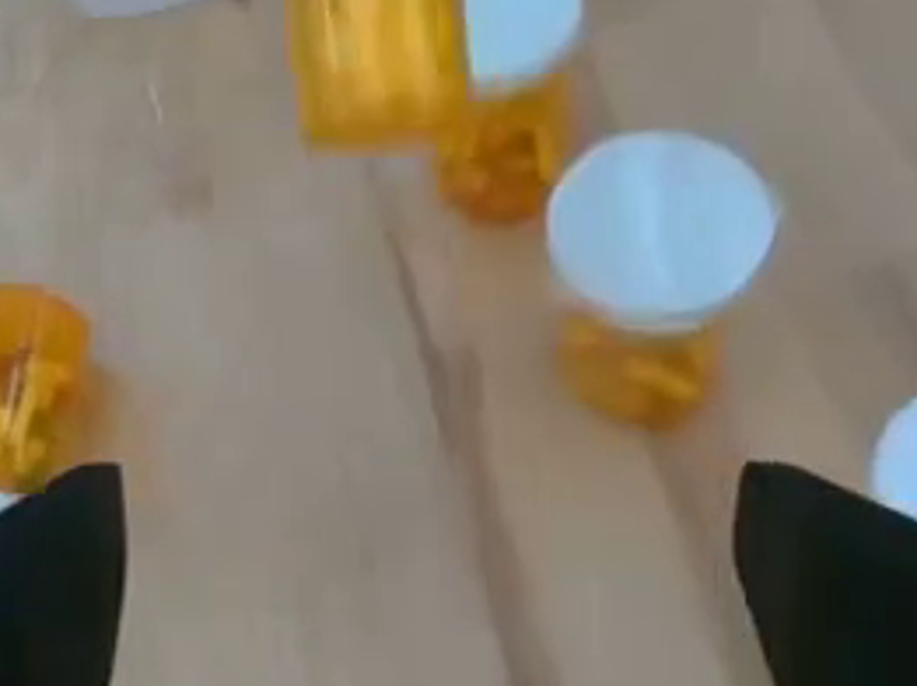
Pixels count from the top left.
[request] How wide does the big white cap @ (663, 208) measure?
[reply] Maybe 1.8 inches.
[request] Calculate the distance from the big white cap @ (663, 208) to the small orange medicine bottle @ (502, 152).
[reply] They're about 2.8 inches apart.
[request] How much distance separates the camera from the big white cap @ (663, 208)?
[reply] That's 9.2 inches.
